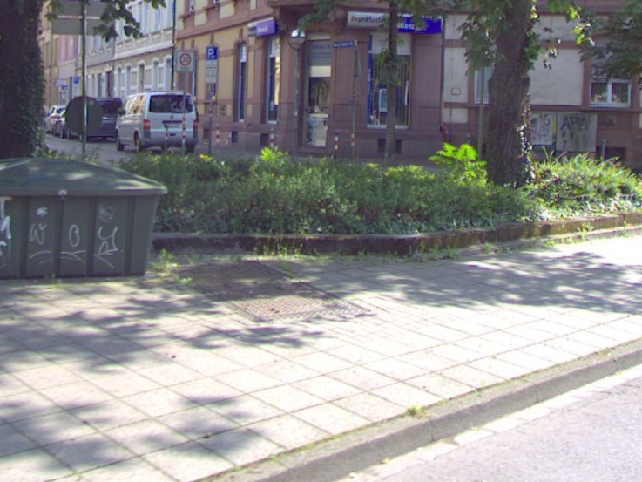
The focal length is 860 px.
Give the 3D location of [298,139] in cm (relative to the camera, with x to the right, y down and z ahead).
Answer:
(-63, -264, 2342)

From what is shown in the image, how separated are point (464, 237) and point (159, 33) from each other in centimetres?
3512

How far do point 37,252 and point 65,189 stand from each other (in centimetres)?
52

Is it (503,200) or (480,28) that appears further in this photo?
(480,28)

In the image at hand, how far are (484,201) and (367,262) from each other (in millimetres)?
2475

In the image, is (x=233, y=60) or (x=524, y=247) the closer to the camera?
(x=524, y=247)

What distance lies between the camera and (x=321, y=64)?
88.8 feet

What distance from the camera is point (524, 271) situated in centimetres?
840

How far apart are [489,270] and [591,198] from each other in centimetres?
437

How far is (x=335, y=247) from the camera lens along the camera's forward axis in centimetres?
834

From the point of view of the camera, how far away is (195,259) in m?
7.66

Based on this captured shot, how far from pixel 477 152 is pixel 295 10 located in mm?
14316

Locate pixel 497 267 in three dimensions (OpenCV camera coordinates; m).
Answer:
(1.61, 0.21, 8.42)

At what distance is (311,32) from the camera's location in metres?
27.0

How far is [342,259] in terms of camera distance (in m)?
8.13

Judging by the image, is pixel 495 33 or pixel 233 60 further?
pixel 233 60

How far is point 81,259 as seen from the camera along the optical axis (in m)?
6.61

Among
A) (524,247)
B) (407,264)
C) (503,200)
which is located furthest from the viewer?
(503,200)

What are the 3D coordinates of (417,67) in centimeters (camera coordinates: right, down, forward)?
(293, -510, 2668)

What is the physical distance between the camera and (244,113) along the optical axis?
103 ft

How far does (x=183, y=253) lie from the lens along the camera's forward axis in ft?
25.8

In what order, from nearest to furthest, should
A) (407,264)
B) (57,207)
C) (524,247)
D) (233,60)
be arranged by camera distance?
(57,207) < (407,264) < (524,247) < (233,60)

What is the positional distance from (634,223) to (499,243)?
3.24 meters
